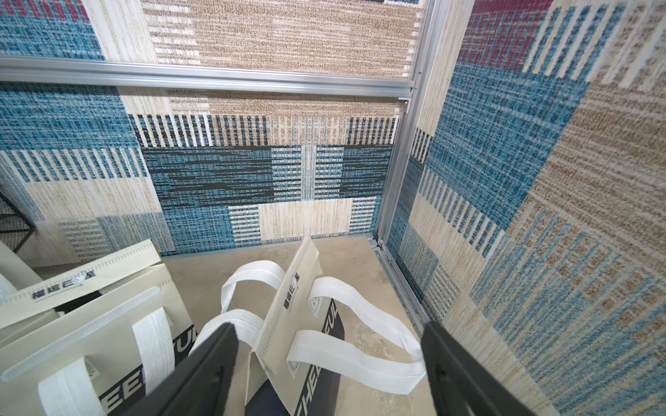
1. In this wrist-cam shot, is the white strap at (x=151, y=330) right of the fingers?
No.
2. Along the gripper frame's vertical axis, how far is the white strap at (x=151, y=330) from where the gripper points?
11.2 centimeters down.
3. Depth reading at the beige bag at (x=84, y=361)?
20.0 centimeters.
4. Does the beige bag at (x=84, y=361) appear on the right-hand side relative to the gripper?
No.
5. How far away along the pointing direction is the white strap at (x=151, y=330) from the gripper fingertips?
8.7 centimeters.
